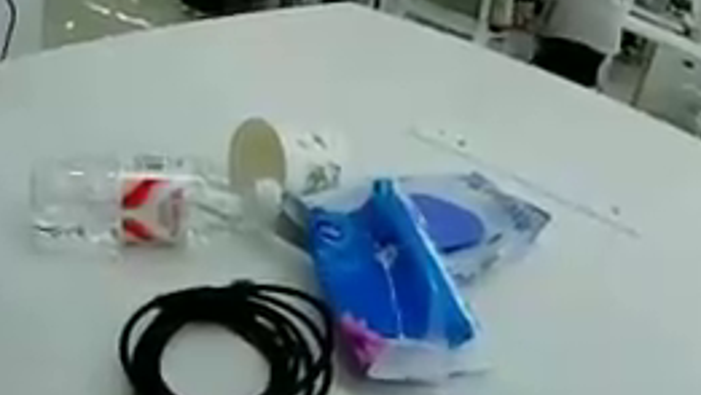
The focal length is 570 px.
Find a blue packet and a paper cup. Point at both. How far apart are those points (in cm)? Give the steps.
Blue packet: at (406, 323), depth ≈ 31.7 cm
Paper cup: at (299, 157), depth ≈ 42.7 cm
Offset across the image ≈ 12.2 cm
Depth offset = 42.7 − 31.7 = 11.0 cm
Total distance = √(offset across the image² + depth offset²) = √(12.2² + 11.0²) = 16.4 cm
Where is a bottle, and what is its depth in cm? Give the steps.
Location: (89, 197)
Opposite edges: (153, 157), (153, 243)
Size in the image = 243 − 157 = 86 px
True size ≈ 5.8 cm
Distance from the camera = focal length × true size / size in the image = 570 × 5.8 / 86 = 38.4 cm
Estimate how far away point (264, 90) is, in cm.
69.3
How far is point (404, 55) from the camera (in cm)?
97.9
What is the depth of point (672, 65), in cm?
265.5
